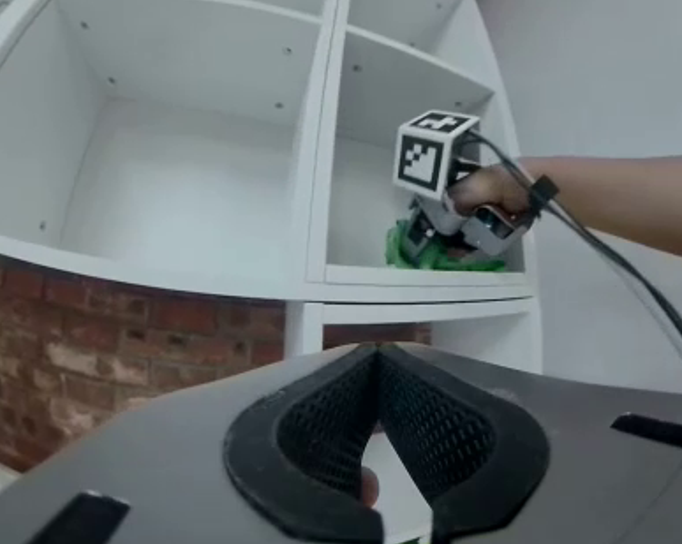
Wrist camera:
depth from camera for the spot at <265, 222>
Measure in millimeters. Leave out the unit. 459
Depth to the spot at <390, 11>, please. Measure in millimeters. Leave out the unit. 414
Need to know if the spot at <536, 270> is further from the camera than the spot at <192, 136>. no
which one closer to camera, the spot at <281, 43> or the spot at <570, 280>? spot at <281, 43>
